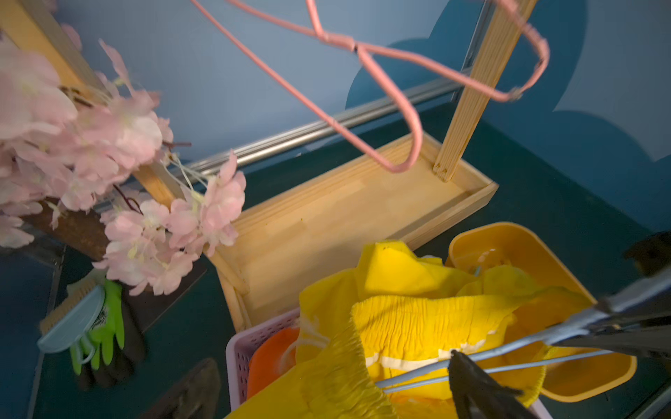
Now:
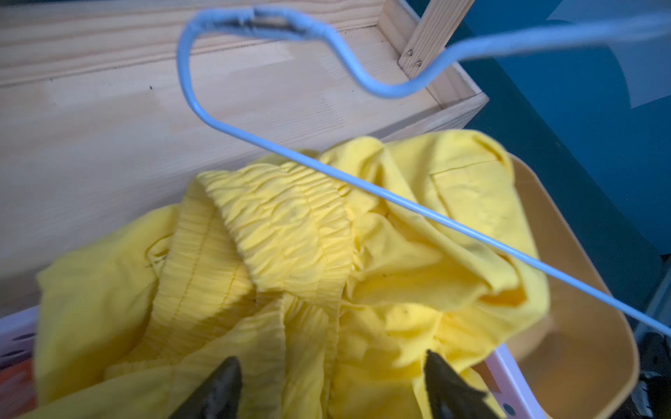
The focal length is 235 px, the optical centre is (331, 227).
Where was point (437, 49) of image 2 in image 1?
[455, 161]
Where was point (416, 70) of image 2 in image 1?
[444, 174]
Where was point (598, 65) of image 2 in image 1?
[605, 137]
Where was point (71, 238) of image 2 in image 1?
[280, 290]
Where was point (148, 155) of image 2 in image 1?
[304, 251]
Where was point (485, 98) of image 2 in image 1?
[496, 186]
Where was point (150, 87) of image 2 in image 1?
[301, 219]
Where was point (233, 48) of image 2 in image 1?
[335, 189]
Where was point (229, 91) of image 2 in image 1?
[335, 212]
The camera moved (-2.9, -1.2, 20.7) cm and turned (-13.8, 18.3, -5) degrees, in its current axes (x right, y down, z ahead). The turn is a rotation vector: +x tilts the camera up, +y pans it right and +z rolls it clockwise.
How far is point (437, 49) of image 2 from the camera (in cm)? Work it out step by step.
Match in image 1: (455, 161)
Lens distortion: small, but non-square pixels can throw off triangulation
Depth ≈ 32.3 cm
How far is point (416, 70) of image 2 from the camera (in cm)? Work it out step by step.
Match in image 1: (444, 174)
Lens distortion: small, but non-square pixels can throw off triangulation
Depth ≈ 35.5 cm
